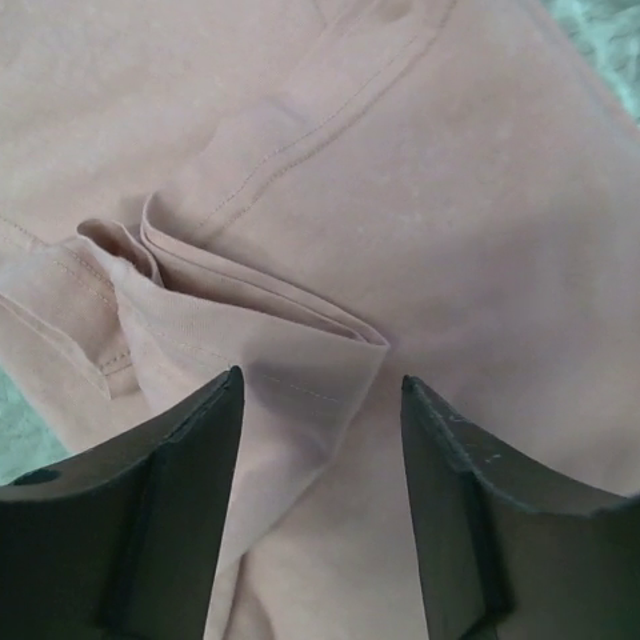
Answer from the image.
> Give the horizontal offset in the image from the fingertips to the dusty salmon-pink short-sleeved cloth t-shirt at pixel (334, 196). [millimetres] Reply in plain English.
2 mm to the right or so.
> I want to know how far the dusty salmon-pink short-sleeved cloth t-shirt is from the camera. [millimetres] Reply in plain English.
It's roughly 181 mm from the lens.
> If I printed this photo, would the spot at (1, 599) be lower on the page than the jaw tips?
Yes.
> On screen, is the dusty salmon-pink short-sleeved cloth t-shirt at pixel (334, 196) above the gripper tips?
Yes.
